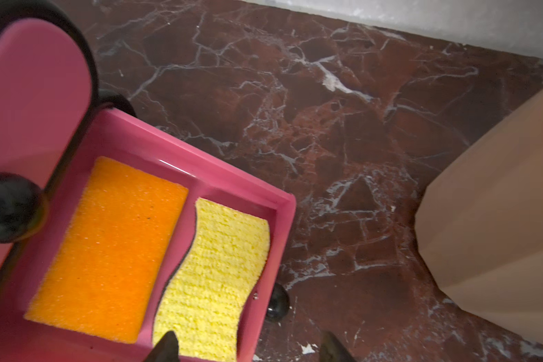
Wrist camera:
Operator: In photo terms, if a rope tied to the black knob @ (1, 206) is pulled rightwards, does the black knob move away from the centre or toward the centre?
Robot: Toward the centre
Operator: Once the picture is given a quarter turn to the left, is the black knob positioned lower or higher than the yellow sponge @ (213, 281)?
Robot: Lower
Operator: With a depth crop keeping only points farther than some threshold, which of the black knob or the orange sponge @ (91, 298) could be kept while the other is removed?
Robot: The orange sponge
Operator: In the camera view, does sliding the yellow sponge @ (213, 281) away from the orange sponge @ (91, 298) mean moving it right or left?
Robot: Right
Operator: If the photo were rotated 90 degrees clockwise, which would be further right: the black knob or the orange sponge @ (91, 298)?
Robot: The black knob
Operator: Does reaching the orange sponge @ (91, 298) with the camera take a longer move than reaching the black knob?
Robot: Yes
